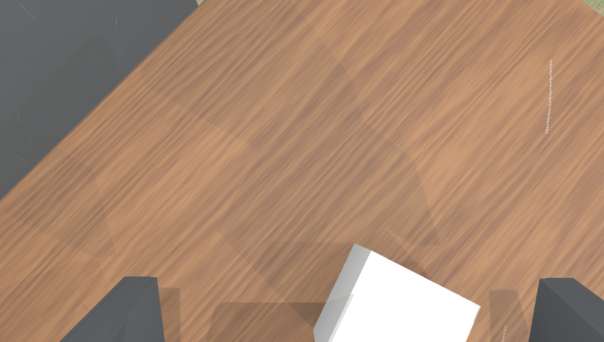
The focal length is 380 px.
How far off is the block from the fingertips in each gripper direction?
Answer:
Looks like 1.2 cm to the right, 0.5 cm up and 0.3 cm back.
How far off is the spot at 520,98 from the fingertips in each gripper direction?
Answer:
Looks like 7.2 cm to the right, 5.6 cm up and 5.7 cm forward.
How far off is the spot at 327,249 from the fingertips in each gripper direction?
Answer:
Looks like 0.4 cm to the left, 0.3 cm up and 3.3 cm forward.
How far off is the spot at 172,197 from the fingertips in each gripper direction?
Answer:
Looks like 6.2 cm to the left, 2.1 cm up and 3.9 cm forward.
